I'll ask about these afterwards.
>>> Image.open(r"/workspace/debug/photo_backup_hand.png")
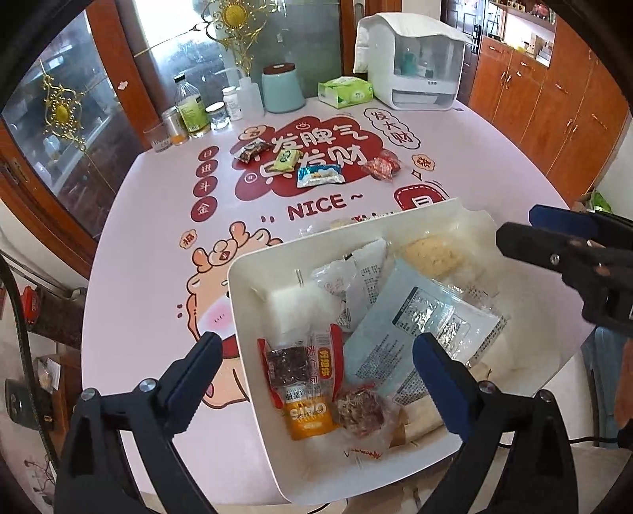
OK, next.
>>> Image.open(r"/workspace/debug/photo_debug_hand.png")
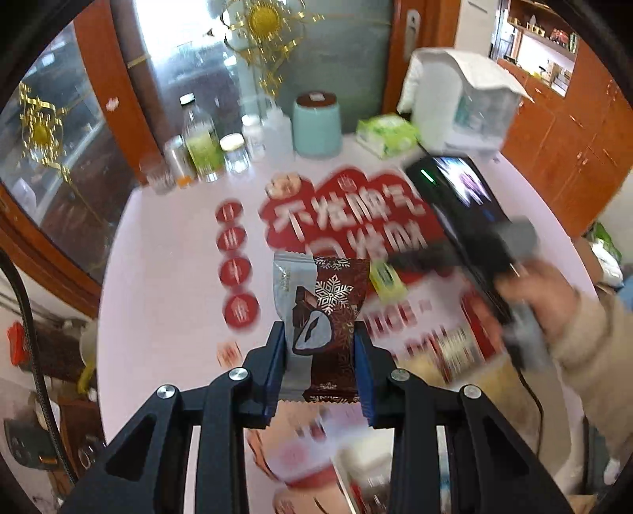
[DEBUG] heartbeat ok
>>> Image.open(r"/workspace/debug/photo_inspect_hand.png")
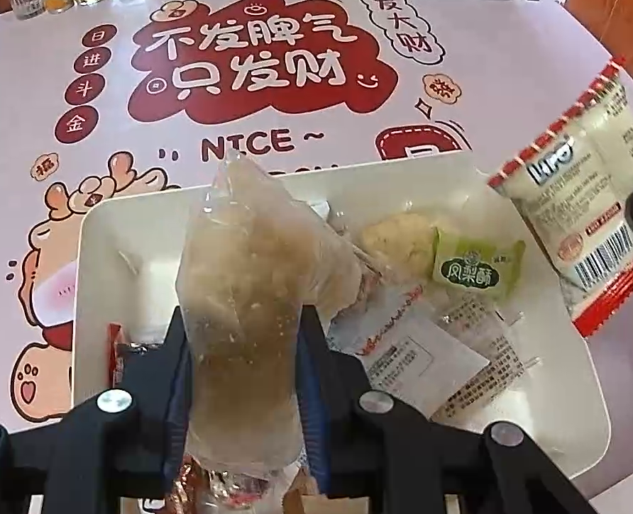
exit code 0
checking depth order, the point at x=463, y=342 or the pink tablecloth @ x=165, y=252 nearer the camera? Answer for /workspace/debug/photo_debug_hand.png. the point at x=463, y=342
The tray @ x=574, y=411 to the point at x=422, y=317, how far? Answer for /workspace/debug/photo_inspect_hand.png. 13.7 centimeters
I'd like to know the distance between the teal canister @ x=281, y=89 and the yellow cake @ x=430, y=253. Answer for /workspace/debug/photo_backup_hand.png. 55.3 centimeters
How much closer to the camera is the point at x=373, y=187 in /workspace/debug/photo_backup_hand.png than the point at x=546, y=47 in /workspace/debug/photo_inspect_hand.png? 17.7 centimeters
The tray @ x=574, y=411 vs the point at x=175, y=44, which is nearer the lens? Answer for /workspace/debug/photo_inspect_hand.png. the tray @ x=574, y=411
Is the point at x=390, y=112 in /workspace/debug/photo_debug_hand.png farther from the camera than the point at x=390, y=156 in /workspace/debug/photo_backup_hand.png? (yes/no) yes
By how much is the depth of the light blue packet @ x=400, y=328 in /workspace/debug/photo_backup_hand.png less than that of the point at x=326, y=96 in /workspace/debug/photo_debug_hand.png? 20.2 centimeters
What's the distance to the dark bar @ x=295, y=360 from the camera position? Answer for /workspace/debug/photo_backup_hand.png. 23.2 centimeters
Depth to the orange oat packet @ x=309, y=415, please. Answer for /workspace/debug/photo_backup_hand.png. 21.7 centimeters
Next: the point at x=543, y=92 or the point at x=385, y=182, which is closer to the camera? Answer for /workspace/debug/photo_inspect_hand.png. the point at x=385, y=182
